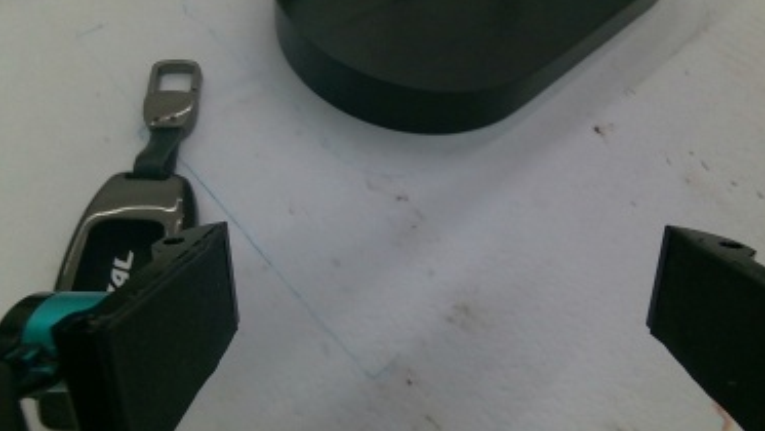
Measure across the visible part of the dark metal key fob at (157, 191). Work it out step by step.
True span ~ 3.2 cm
Edges: (119, 173), (195, 209)
Span in pixels = sqrt((195 - 119)**2 + (209 - 173)**2) = 84 px
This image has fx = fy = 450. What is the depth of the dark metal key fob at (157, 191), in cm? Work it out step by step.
Depth = focal length * true span / span in pixels = 450 * 3.2 / 84 = 17.1 cm
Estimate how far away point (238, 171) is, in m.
0.193
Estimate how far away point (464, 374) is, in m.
0.167
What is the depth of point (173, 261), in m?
0.075
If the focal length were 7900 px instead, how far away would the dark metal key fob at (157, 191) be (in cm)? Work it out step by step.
Depth = focal length * true span / span in pixels = 7900 * 3.2 / 84 = 301.0 cm
